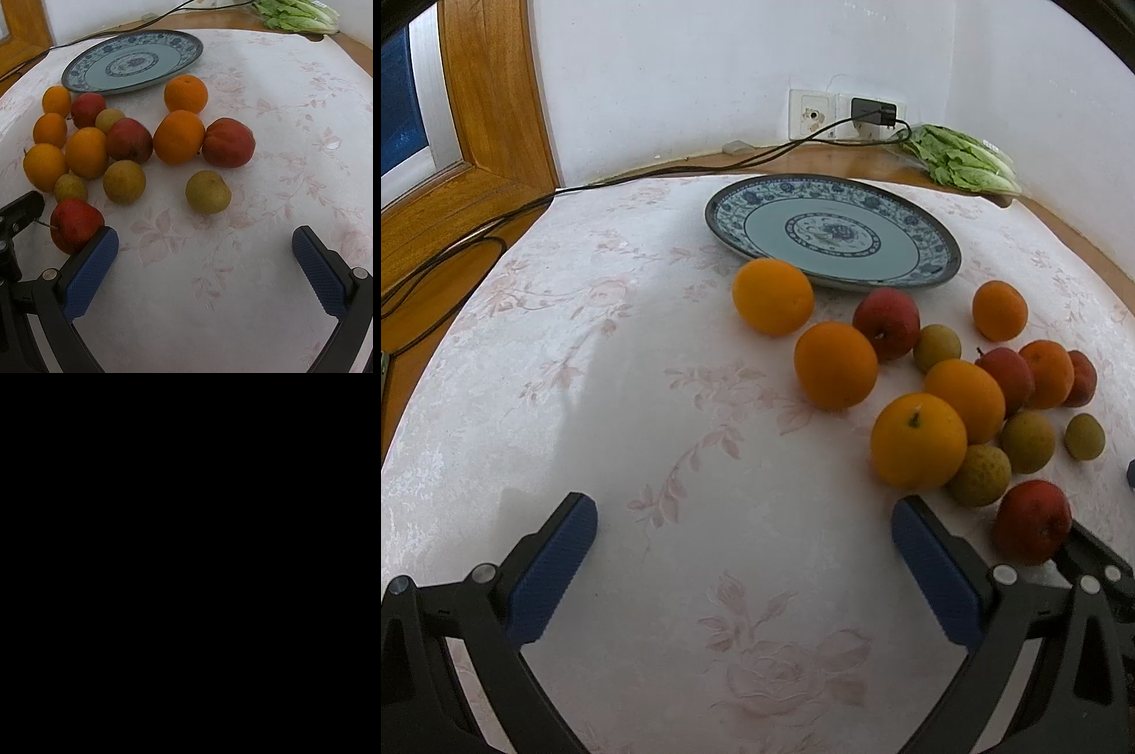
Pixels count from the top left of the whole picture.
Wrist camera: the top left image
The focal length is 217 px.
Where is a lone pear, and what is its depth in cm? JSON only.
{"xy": [208, 191], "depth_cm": 11.2}
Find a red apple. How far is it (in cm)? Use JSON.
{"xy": [76, 225], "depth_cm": 8.9}
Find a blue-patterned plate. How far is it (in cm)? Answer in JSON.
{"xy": [186, 53], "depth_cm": 23.7}
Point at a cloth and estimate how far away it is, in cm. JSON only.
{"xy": [346, 159], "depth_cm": 14.8}
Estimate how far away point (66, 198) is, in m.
0.11
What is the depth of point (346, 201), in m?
0.13
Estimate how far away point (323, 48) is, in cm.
28.9
